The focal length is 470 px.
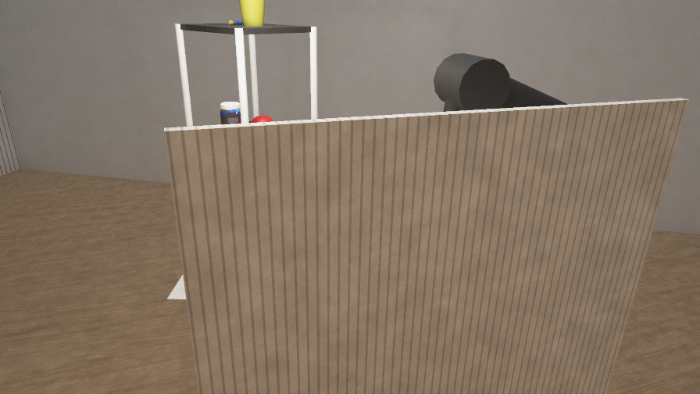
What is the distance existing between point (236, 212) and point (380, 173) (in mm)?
233

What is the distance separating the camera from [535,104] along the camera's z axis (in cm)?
96.9

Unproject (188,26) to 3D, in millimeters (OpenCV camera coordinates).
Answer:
(-451, -475, 1324)

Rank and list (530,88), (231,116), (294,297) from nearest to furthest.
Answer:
(294,297) < (530,88) < (231,116)

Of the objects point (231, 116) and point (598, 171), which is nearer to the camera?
point (598, 171)

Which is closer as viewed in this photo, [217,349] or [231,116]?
[217,349]

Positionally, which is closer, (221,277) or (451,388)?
(221,277)

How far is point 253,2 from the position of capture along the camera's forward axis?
1267 millimetres

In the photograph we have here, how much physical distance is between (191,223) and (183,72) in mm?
860

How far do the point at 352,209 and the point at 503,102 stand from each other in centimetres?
39.8

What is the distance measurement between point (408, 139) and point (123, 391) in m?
1.825

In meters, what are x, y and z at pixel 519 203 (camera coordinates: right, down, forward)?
(0.315, 0.012, 0.877)

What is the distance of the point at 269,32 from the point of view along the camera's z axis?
124.5cm

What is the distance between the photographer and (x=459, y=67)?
0.917 m

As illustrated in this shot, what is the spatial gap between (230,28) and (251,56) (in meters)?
0.367

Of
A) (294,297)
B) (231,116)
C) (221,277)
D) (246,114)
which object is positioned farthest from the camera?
(231,116)

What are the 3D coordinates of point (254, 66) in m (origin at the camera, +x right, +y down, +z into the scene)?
(-0.318, -0.432, 1.573)

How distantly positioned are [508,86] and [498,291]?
403 mm

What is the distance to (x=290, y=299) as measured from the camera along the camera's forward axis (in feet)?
2.585

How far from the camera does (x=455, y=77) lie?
2.997ft

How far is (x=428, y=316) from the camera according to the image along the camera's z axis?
904 millimetres

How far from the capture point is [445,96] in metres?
0.970

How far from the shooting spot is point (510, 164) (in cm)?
83.7
